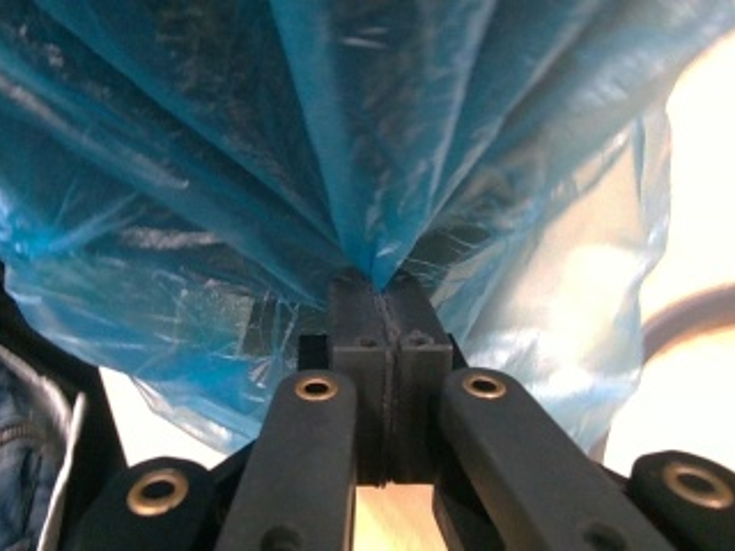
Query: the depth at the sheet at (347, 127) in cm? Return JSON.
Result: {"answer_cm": 11.7}
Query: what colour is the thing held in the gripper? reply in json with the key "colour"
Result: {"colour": "blue"}
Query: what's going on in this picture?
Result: a black two-fingered gripper is pinching a crinkly, see-through blue plastic bag or sheet above a pale surface.
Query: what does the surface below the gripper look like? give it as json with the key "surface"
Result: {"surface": "pale, light wood-coloured and brightly lit"}
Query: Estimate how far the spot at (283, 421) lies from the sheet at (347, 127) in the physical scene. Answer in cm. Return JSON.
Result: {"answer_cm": 7.6}
